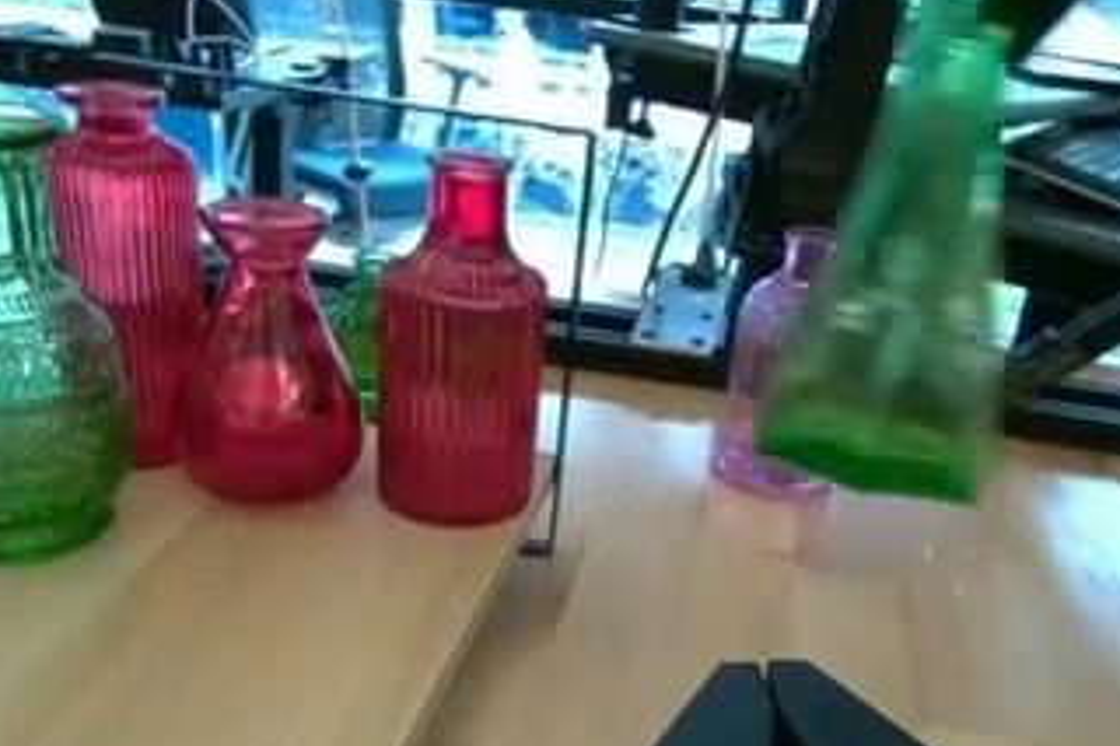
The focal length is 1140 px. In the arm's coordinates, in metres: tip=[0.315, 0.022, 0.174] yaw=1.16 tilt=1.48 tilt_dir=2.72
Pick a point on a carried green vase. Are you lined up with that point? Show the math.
Carried green vase: pixel (901, 285)
Where the gripper would land, going straight down: below the picture
Error right in the picture ≈ 0.050 m
Error up in the picture ≈ 0.181 m
Picture right, in the arm's axes = (cos(yaw), sin(yaw)) = (cos(1.16), sin(1.16)) = (0.399, 0.917)
Picture up, in the arm's axes = (-sin(yaw), cos(yaw)) = (-0.917, 0.399)
Move = error right × picture right + error up × picture up = 0.050 × (0.399, 0.917) + 0.181 × (-0.917, 0.399) = (-0.146, 0.118) m
New position = tip + move = (0.315, 0.022) + (-0.146, 0.118) = (0.169, 0.140) m
Distance to move = √((-0.146)² + 0.118²) = 0.188 m
Lined up (within 0.02 m)? 0.188 ≥ 0.02, so no
